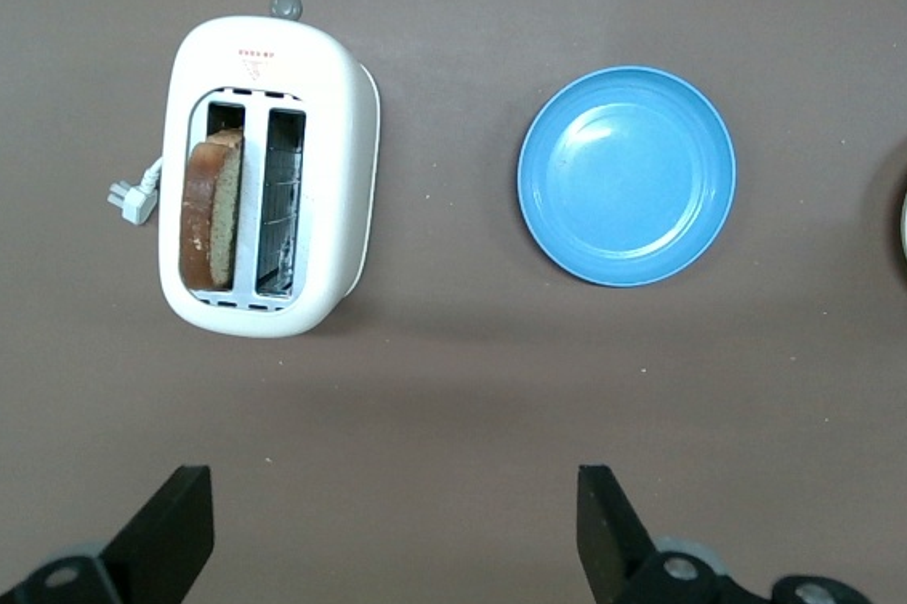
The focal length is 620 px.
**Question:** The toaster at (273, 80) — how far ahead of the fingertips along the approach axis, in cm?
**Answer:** 25.8

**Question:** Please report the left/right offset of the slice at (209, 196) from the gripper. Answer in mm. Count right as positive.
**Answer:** -128

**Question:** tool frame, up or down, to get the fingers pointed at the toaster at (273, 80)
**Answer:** up

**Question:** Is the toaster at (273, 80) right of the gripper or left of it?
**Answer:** left

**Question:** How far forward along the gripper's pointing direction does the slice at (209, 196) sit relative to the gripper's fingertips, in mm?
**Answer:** 220

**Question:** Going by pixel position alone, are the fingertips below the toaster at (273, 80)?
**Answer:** yes

